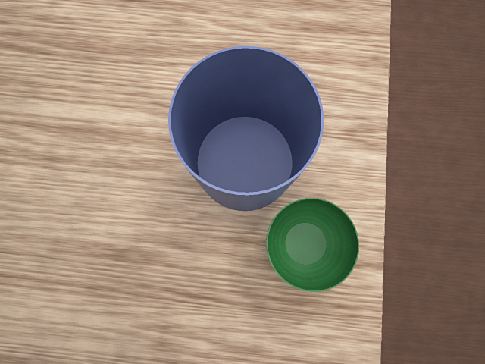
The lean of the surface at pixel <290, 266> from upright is 50°.
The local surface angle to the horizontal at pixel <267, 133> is 0°.
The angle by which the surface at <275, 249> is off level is 49°.
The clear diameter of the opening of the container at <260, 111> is 12 cm.
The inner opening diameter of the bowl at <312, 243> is 10 cm.
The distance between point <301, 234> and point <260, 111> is 15 cm.
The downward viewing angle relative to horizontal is 81°.
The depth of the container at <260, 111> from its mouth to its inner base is 16 cm.
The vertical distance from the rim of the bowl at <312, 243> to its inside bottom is 4 cm.
